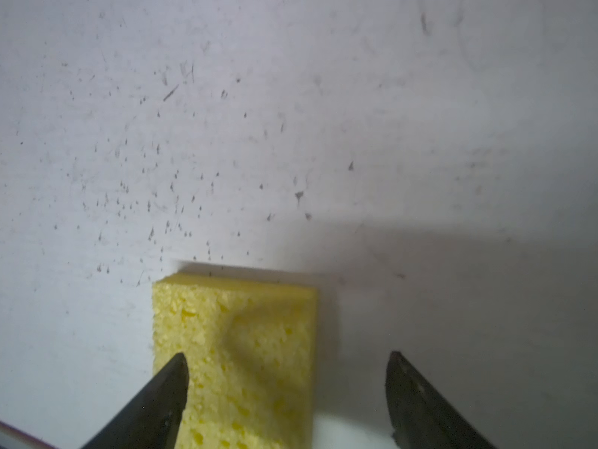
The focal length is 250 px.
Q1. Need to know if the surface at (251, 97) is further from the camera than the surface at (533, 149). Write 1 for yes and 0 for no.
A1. 1

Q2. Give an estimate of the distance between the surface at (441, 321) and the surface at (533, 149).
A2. 0.068 m

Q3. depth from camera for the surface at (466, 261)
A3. 0.100 m

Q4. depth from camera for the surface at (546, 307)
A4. 0.095 m

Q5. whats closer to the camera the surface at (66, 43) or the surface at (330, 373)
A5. the surface at (330, 373)

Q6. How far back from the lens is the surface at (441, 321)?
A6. 0.102 m

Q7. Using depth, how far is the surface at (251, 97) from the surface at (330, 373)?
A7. 0.123 m

